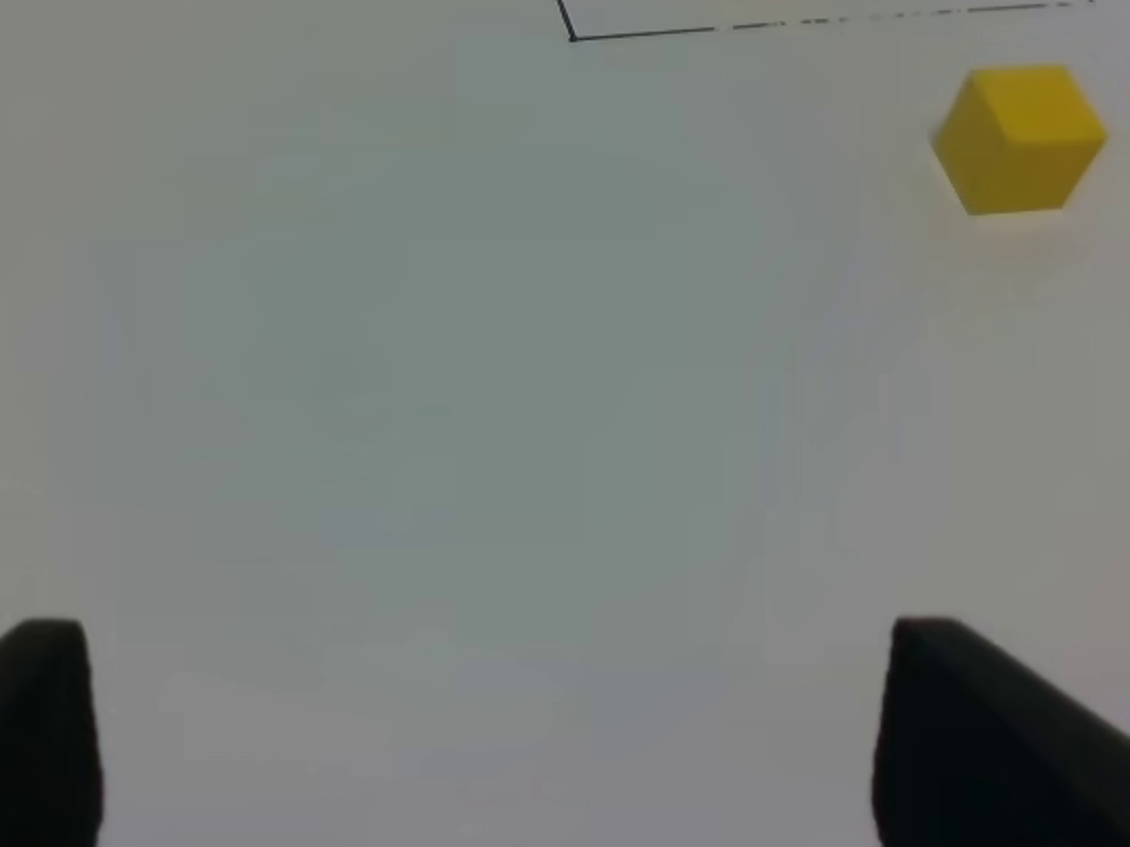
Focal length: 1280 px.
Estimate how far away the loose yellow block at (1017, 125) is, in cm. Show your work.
Physical size ≈ 5.3 cm
Edges: (1013, 65), (1025, 211)
Size in the image = √((1025 − 1013)² + (211 − 65)²) = 146 px
Depth = focal length × physical size / size in the image = 1280 × 5.3 / 146 = 46.5 cm
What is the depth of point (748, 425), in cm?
40.8
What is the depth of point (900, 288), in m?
0.447
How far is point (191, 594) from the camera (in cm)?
36.3
